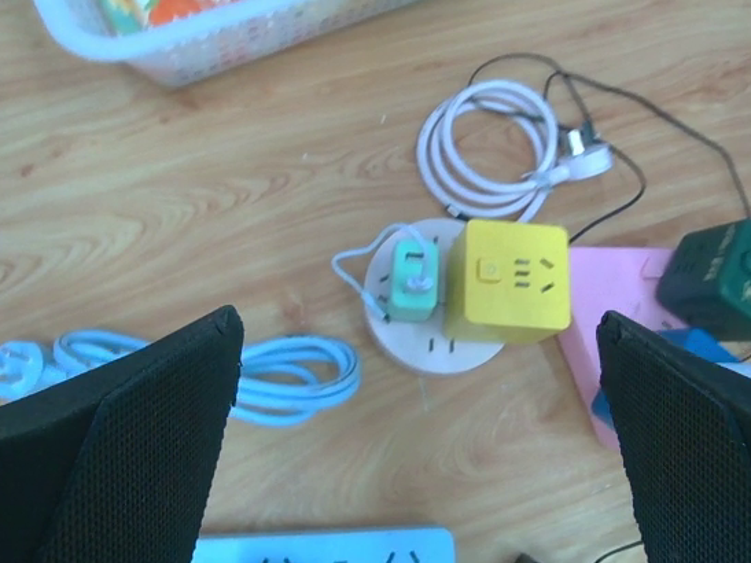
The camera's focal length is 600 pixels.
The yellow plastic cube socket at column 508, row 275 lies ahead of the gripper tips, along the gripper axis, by 11.5 cm.
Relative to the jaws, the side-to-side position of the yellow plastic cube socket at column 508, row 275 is 4.7 cm right.
